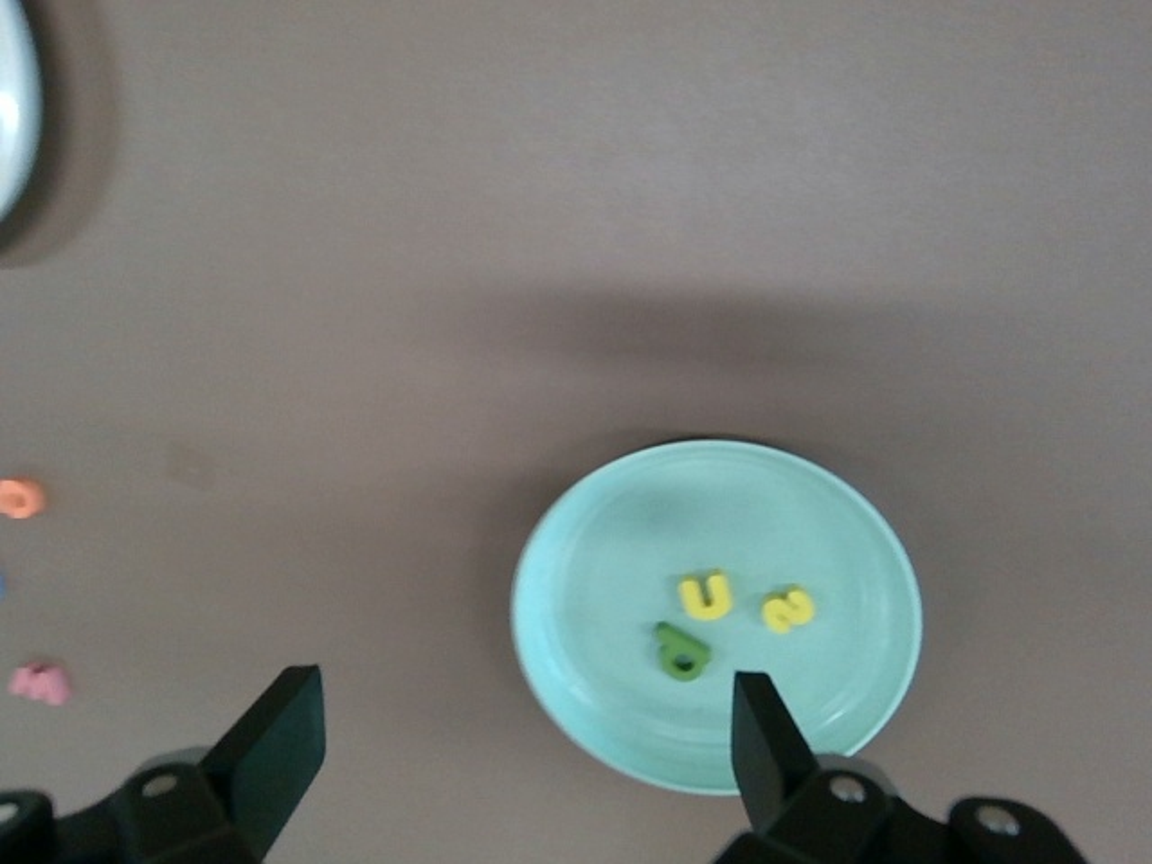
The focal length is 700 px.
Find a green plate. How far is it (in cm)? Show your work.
Position in the image: (630, 540)
Endpoints: (526, 677), (905, 549)
Size in the image = sqrt((905 - 526)^2 + (677 - 549)^2) = 400 px
Actual size: about 20.0 cm
Depth = focal length * actual size / size in the image = 700 * 20.0 / 400 = 35.0 cm
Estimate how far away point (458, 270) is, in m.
0.343
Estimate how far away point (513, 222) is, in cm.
33.2
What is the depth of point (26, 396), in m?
0.408
